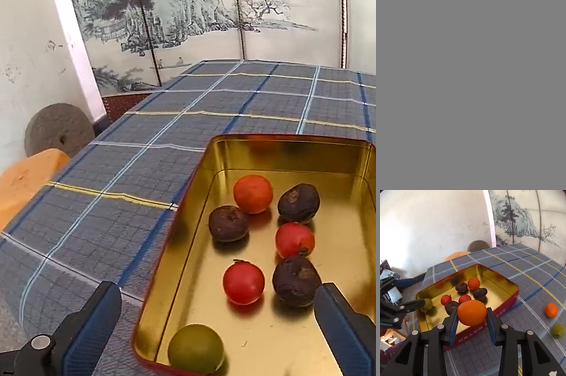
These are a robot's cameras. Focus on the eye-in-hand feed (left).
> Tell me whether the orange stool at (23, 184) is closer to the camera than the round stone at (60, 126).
Yep.
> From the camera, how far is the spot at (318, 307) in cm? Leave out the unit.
9.8
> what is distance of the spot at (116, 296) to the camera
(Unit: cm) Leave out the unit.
10.6
